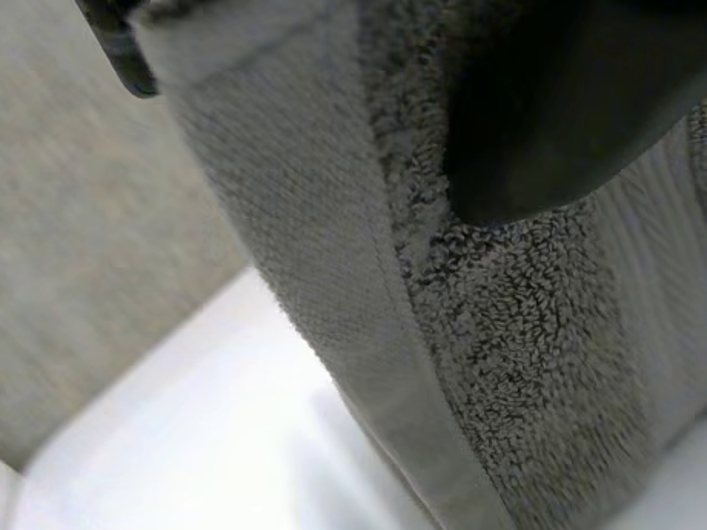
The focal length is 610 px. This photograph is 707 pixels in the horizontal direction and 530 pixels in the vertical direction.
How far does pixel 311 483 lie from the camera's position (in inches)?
13.43

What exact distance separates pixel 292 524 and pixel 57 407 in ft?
1.46

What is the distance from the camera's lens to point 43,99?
2.007 feet

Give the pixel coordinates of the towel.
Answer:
[523,334]

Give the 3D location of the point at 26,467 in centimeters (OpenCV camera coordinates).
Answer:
(-33.8, 21.1, 65.8)

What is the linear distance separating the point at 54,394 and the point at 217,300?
0.19 m

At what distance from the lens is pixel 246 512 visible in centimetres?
35.5

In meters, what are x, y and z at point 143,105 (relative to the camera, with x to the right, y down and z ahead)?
(-0.219, -0.168, 0.646)

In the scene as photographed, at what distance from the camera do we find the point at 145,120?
0.65m

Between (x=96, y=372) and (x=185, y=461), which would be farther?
(x=96, y=372)

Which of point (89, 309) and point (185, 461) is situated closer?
point (185, 461)

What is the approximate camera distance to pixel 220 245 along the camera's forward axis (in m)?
0.70

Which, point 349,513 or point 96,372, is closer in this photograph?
point 349,513

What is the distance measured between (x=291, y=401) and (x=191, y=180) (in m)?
0.34

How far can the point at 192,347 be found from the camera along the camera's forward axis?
61.8cm

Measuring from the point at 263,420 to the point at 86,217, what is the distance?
0.35 meters

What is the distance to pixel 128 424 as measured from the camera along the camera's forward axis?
559 millimetres

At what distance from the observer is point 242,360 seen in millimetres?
518
